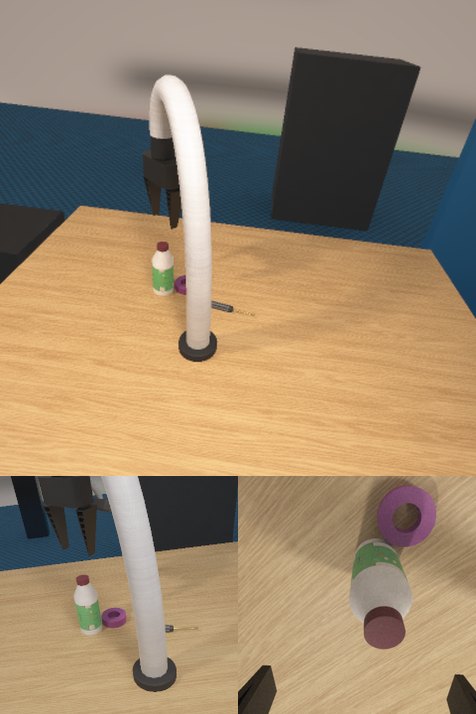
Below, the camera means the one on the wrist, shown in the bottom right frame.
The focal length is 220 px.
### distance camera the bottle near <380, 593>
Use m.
Roughly 0.173 m from the viewpoint.

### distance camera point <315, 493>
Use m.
Roughly 0.252 m from the viewpoint.

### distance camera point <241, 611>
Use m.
Roughly 0.334 m from the viewpoint.

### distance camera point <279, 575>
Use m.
Roughly 0.304 m from the viewpoint.

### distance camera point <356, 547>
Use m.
Roughly 0.281 m from the viewpoint.

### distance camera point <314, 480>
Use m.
Roughly 0.246 m from the viewpoint.

